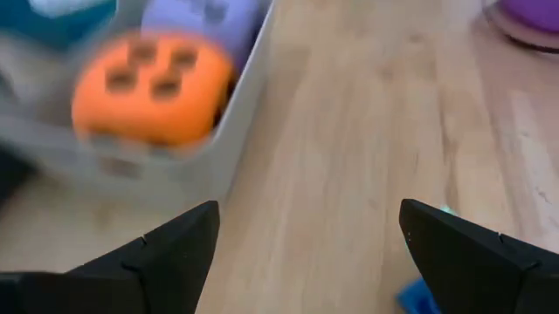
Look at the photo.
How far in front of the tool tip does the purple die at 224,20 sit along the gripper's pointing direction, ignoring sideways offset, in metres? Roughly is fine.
about 0.12 m
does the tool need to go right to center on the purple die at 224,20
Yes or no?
no
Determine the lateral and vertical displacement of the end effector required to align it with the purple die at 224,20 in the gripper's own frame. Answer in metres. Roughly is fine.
left 0.05 m / up 0.08 m
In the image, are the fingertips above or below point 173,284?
above
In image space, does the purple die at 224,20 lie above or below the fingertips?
above
